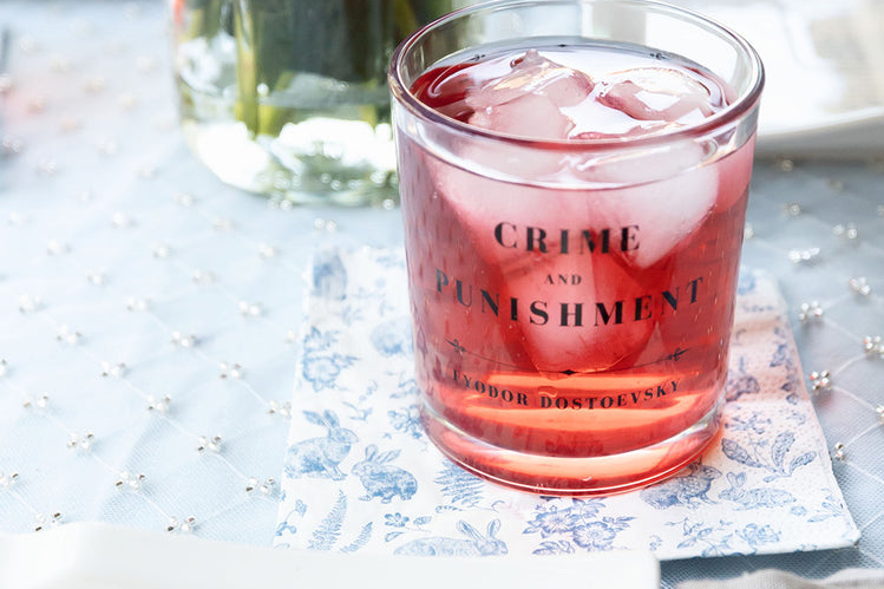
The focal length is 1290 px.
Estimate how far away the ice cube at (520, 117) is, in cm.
39.8
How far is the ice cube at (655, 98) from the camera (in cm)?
41.7
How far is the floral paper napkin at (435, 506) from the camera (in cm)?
43.8
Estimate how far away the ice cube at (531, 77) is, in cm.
41.7
